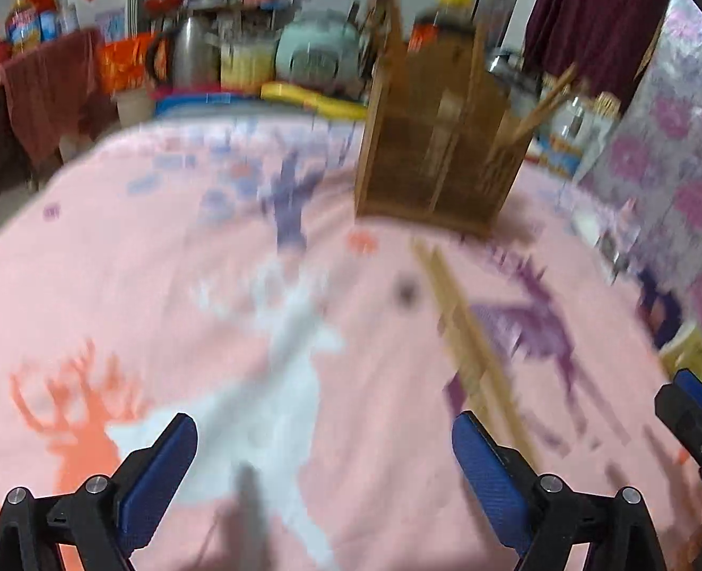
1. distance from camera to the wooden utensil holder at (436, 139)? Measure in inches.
It's about 10.1 in away.
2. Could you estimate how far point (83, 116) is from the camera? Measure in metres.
The depth is 1.192 m.
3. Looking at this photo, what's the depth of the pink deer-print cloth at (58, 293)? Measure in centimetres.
I'd estimate 16.6 cm.
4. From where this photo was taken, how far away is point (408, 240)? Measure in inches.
Looks like 11.4 in.
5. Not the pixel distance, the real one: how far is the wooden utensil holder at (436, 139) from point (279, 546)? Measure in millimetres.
Roughly 299 mm.
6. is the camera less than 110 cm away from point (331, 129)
Yes
